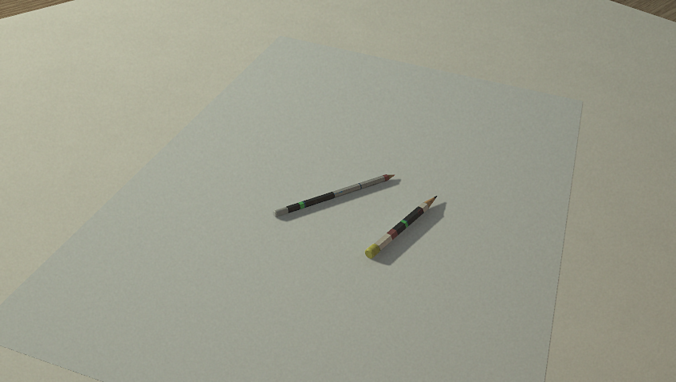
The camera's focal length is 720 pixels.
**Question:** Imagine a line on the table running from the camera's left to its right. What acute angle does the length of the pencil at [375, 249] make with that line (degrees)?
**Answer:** 53 deg.

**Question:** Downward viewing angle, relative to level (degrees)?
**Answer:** 36 deg.

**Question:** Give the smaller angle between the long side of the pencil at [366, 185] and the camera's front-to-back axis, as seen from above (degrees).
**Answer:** 54 deg.

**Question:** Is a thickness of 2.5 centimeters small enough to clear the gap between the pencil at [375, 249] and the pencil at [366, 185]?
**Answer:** Yes.

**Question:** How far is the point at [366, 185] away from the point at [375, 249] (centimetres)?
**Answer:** 10.3 centimeters.

